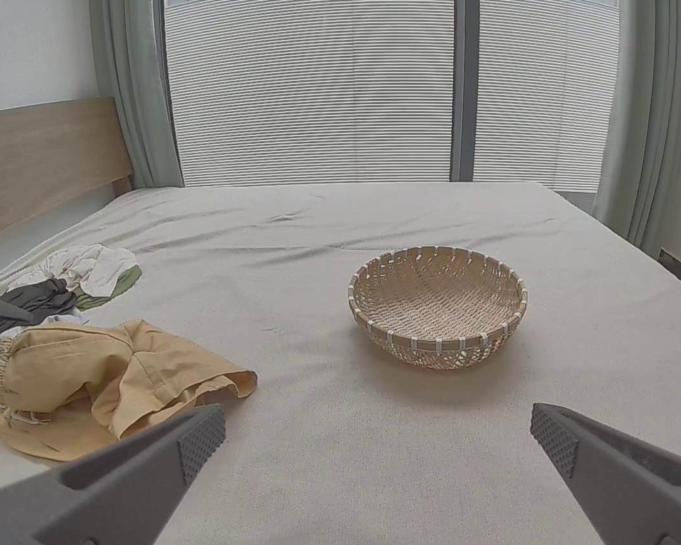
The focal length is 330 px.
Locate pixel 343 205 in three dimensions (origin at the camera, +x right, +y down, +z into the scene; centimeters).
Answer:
(0.7, -22.7, 112.2)

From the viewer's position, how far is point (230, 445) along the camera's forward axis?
37.0 centimetres

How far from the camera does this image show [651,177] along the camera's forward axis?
42.90 inches

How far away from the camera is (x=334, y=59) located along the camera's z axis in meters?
1.302

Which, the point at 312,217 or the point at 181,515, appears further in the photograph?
the point at 312,217

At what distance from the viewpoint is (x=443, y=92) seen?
4.337 ft

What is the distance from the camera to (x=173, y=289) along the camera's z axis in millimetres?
696

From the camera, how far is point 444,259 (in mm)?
609

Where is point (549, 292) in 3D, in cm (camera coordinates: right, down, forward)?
(40.6, 4.5, 57.4)

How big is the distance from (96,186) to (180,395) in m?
1.383

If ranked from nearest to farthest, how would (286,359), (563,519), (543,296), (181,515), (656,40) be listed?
(563,519)
(181,515)
(286,359)
(543,296)
(656,40)

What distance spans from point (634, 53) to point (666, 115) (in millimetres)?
317

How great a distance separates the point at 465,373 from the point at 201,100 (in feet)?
5.301

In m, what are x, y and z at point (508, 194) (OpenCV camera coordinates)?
(0.645, -0.295, 1.162)

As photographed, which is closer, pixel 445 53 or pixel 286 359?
pixel 286 359

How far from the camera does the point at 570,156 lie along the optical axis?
1.262 meters

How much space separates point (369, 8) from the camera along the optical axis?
1.182 meters

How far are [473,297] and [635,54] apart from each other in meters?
1.406

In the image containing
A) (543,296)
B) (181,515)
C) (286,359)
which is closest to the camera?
(181,515)

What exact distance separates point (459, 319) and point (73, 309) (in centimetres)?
76.5

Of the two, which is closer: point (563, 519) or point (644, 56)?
point (563, 519)

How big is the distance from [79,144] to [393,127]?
1392 millimetres

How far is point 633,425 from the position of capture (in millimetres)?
297
